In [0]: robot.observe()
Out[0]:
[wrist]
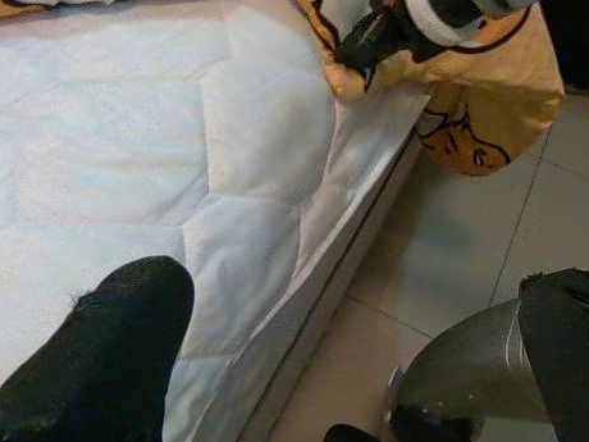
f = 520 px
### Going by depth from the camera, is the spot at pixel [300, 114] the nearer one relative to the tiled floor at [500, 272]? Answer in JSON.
{"result": true}

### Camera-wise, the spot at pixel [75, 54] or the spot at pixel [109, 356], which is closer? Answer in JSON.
{"result": "spot at pixel [109, 356]"}

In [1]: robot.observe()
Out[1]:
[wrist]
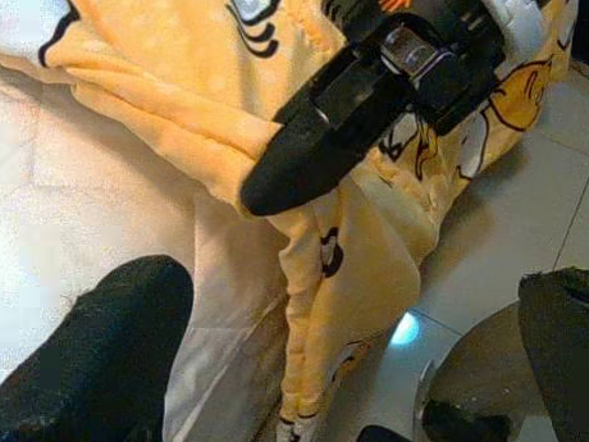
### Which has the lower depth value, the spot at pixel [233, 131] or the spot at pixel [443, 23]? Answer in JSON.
{"result": "spot at pixel [443, 23]"}

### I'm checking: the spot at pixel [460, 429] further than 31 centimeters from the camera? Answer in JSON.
{"result": true}

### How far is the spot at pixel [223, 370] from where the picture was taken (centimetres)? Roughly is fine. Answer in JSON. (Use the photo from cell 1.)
{"result_cm": 36}

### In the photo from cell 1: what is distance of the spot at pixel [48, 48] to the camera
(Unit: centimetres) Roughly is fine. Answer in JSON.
{"result_cm": 26}

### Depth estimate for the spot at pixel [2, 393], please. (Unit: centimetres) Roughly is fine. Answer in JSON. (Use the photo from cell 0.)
{"result_cm": 6}

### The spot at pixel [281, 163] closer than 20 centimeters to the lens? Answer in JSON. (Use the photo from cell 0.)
{"result": false}

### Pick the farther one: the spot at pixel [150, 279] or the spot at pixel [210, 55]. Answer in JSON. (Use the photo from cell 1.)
{"result": "spot at pixel [210, 55]"}

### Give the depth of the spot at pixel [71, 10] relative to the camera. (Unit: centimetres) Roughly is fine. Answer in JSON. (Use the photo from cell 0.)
{"result_cm": 40}

